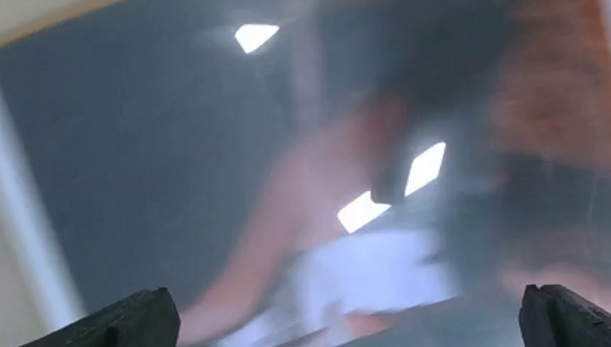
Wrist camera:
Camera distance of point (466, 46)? 8.9 in
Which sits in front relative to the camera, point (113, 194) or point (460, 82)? point (460, 82)
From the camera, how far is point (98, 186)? 11.4 in
